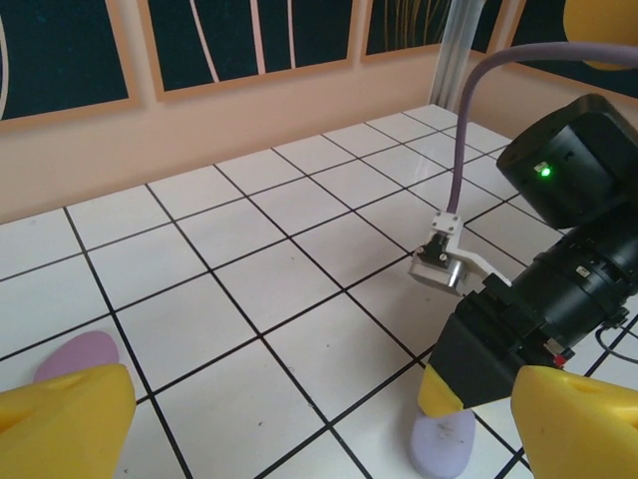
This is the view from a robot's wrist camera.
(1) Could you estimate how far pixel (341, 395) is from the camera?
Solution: Roughly 32 cm.
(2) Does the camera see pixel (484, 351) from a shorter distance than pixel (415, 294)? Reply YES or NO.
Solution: YES.
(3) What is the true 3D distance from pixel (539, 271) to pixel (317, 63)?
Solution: Roughly 48 cm.
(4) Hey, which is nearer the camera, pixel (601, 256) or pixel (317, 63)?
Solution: Pixel (601, 256).
